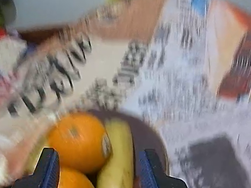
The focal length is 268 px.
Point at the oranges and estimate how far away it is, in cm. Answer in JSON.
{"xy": [78, 143], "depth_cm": 25.5}
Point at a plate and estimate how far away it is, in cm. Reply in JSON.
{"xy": [154, 138], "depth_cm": 30.7}
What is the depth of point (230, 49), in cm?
48.9
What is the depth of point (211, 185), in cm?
25.5
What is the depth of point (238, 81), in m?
0.400
